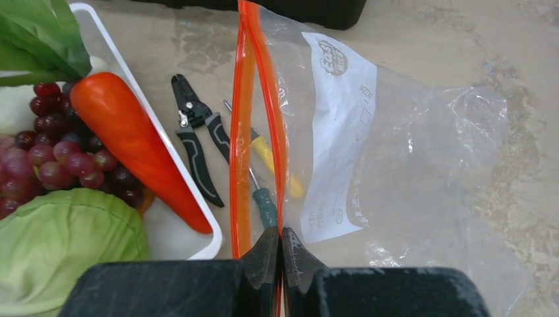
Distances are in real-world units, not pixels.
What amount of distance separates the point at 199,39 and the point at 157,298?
40.7 cm

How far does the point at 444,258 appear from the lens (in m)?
0.300

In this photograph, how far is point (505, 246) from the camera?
30.6cm

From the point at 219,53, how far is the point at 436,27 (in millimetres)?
304

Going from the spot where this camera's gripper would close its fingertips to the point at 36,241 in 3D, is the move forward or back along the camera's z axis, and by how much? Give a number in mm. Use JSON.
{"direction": "forward", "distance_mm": 29}

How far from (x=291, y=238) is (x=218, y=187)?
21.6 centimetres

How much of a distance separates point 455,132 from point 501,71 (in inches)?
4.92

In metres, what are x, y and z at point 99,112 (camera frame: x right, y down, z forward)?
(-0.145, -0.039, 0.223)

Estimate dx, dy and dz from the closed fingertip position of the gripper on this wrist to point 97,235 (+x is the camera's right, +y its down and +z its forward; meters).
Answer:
(-0.123, 0.013, 0.043)

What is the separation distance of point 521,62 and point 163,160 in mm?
467

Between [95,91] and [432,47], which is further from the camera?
[432,47]

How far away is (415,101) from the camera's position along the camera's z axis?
0.352 metres

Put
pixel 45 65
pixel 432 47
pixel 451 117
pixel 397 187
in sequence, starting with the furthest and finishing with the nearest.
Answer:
pixel 432 47 → pixel 451 117 → pixel 397 187 → pixel 45 65

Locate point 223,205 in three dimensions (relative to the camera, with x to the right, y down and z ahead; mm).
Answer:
(-66, 46, 310)

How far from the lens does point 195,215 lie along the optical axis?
28.1 cm

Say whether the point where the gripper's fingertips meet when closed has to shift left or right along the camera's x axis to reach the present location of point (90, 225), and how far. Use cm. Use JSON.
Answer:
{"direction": "left", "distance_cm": 12.7}

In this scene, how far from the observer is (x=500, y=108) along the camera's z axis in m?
0.358

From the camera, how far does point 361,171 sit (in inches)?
12.30

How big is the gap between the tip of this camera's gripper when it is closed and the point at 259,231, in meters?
0.161

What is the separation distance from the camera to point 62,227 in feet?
0.594

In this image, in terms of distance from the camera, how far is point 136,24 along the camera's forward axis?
388mm

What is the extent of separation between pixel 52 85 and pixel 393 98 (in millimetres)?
367

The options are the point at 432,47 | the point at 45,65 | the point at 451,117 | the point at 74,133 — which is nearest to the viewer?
the point at 45,65

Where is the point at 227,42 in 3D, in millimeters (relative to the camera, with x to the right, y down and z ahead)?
(-77, -160, 382)

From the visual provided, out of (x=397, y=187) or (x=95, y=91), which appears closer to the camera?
(x=95, y=91)

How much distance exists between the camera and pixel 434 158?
12.94 inches

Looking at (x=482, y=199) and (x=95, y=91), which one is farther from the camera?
(x=482, y=199)
